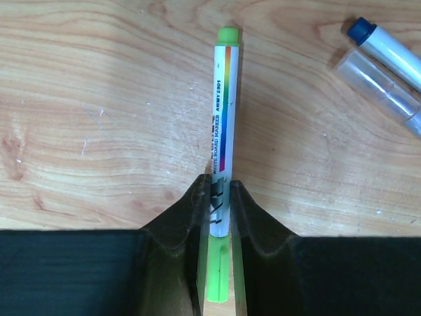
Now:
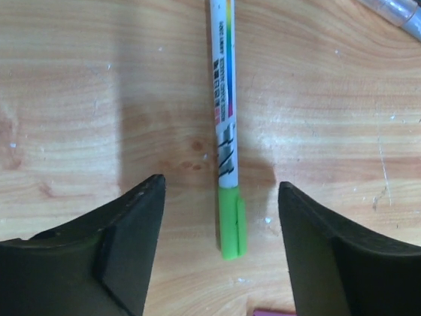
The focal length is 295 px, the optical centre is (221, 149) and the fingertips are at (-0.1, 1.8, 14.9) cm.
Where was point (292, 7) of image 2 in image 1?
[282, 83]
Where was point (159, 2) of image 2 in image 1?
[152, 61]
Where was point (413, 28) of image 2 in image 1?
[413, 128]
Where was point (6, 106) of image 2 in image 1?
[17, 128]
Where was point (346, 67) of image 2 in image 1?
[333, 152]
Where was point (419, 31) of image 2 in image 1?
[420, 133]
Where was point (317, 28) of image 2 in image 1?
[308, 108]
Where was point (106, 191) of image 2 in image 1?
[85, 215]
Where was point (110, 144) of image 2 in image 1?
[94, 177]
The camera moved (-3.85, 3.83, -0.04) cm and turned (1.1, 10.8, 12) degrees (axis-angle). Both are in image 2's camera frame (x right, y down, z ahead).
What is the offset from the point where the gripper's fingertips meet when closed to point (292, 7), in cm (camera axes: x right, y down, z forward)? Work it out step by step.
In image 1: (282, 83)
Lens distortion: small
With the camera's turn undone = (282, 83) rotated by (-1.1, -10.8, -12) degrees = (212, 85)
Disparity in x = 212 − 292 = -80 px
Pixels from centre = 212 − 221 = -9 px
Depth = (focal length × move right − pixels from centre × move ahead) ÷ disparity = (295 × (-3.85) − (-9) × (-0.04)) ÷ (-80) = (-1135.75 − 0.36) ÷ (-80) = -1136.11 ÷ (-80) = 14.2 cm
Right of the camera = (x − centre x) × depth ÷ focal length = (292 − 221) × 14.2 ÷ 295 = 3.4 cm
Down from the camera = (y − centre y) × depth ÷ focal length = (7 − 149) × 14.2 ÷ 295 = -6.8 cm
Offset = (right, down, depth) − fingertips = (3.4, -6.8, 14.2) − (-0.1, 1.8, 14.9) = (3.5, -8.6, -0.7) cm
If I closed now, would that point be between the fingertips? no
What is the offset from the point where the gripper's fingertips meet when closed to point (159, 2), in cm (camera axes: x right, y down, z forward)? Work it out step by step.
In image 1: (152, 61)
Lens distortion: small
With the camera's turn undone = (152, 61) rotated by (-1.1, -10.8, -12) degrees = (73, 84)
Disparity in x = 73 − 159 = -86 px
Pixels from centre = 73 − 221 = -148 px
Depth = (focal length × move right − pixels from centre × move ahead) ÷ disparity = (295 × (-3.85) − (-148) × (-0.04)) ÷ (-86) = (-1135.75 − 5.92) ÷ (-86) = -1141.67 ÷ (-86) = 13.3 cm
Right of the camera = (x − centre x) × depth ÷ focal length = (159 − 221) × 13.3 ÷ 295 = -2.8 cm
Down from the camera = (y − centre y) × depth ÷ focal length = (2 − 149) × 13.3 ÷ 295 = -6.6 cm
Offset = (right, down, depth) − fingertips = (-2.8, -6.6, 13.3) − (-0.1, 1.8, 14.9) = (-2.7, -8.4, -1.6) cm
If I closed now, would that point be between the fingertips? no
